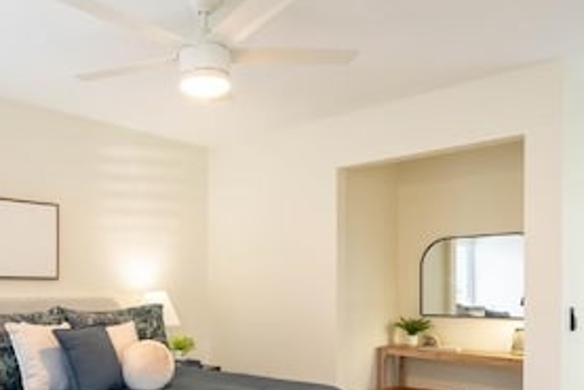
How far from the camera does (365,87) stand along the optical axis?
152 inches

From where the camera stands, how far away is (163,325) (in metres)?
3.71

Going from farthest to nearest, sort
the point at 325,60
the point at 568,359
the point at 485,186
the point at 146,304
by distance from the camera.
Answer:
the point at 485,186 → the point at 146,304 → the point at 568,359 → the point at 325,60

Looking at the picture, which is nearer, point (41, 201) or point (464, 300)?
point (41, 201)

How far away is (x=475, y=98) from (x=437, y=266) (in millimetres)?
1672

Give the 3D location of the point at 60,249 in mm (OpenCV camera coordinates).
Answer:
(-1636, 382, 3962)

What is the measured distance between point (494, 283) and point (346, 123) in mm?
1692

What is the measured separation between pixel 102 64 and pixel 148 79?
32 centimetres

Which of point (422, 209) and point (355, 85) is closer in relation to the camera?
point (355, 85)

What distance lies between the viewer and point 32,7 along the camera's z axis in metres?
2.64

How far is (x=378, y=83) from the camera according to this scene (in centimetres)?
380

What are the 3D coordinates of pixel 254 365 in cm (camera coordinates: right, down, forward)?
(-32, 142, 472)

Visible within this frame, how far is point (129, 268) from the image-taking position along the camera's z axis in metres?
4.43

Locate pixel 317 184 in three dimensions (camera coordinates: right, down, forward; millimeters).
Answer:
(165, -55, 4540)

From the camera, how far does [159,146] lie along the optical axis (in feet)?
15.8

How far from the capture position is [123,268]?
4.39 metres

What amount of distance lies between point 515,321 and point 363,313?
1101mm

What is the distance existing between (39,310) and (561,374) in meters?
3.18

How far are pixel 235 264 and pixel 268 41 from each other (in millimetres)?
2325

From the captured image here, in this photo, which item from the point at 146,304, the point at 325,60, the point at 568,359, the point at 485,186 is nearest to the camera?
the point at 325,60

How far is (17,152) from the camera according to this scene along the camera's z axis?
150 inches

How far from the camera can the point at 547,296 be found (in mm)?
3403
